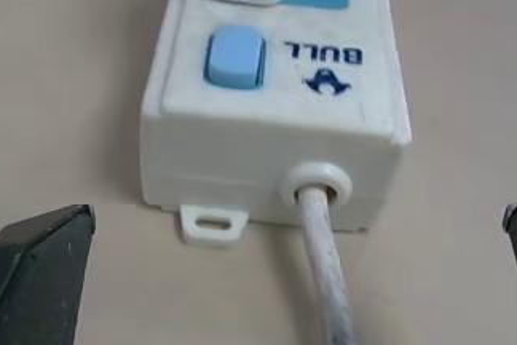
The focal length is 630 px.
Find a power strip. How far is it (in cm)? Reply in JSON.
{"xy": [272, 99], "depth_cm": 13.1}
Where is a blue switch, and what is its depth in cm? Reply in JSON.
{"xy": [235, 59], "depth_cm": 13.3}
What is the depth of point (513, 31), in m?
0.215
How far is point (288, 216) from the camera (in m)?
0.148
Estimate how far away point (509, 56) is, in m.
0.205
